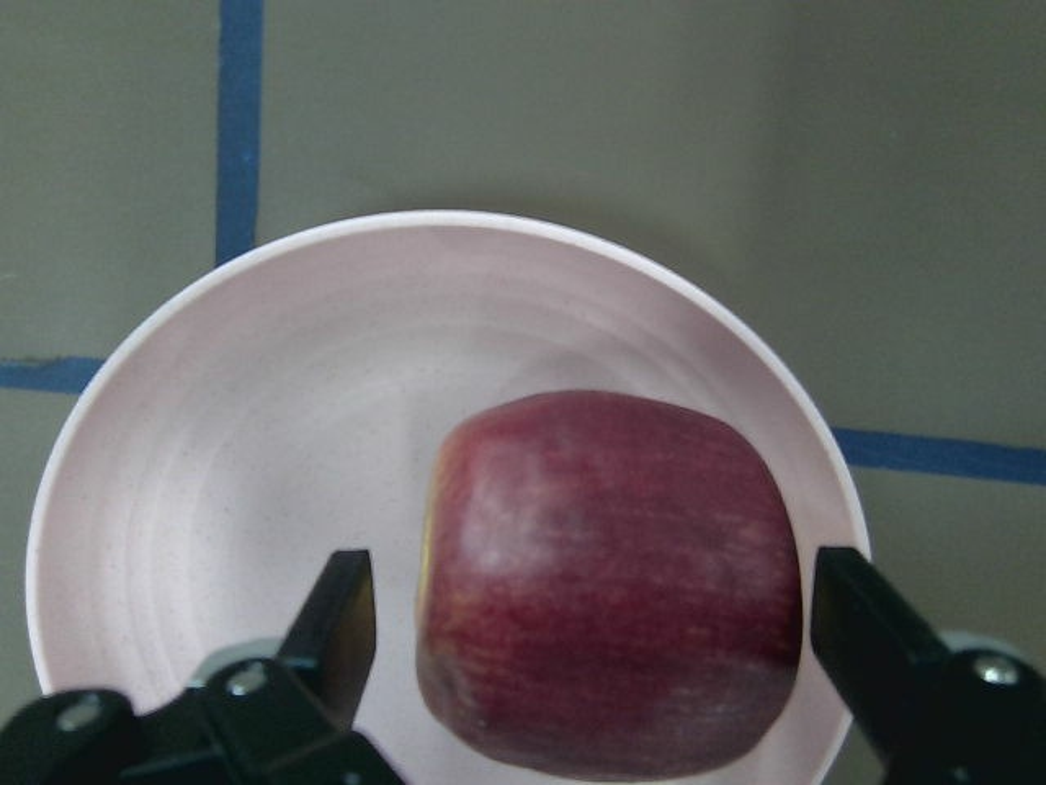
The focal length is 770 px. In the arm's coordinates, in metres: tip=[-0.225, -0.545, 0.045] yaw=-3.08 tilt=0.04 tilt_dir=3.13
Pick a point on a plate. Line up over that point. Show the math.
Plate: pixel (259, 432)
Where the gripper would land: (591, 575)
Gap right in the image ≈ -0.078 m
Gap up in the image ≈ 0.024 m
Image right, in the arm's axes = (cos(yaw), sin(yaw)) = (cos(-3.08), sin(-3.08)) = (-0.998, -0.062)
Image up, in the arm's axes = (-sin(yaw), cos(yaw)) = (0.062, -0.998)
Move = gap right × image right + gap up × image up = -0.078 × (-0.998, -0.062) + 0.024 × (0.062, -0.998) = (0.079, -0.019) m
Goal = tip + move = (-0.225, -0.545) + (0.079, -0.019) = (-0.146, -0.564) m
Distance to move = √(0.079² + (-0.019)²) = 0.081 m
Lined up to begin with (within 0.02 m)? 0.081 ≥ 0.02, so no
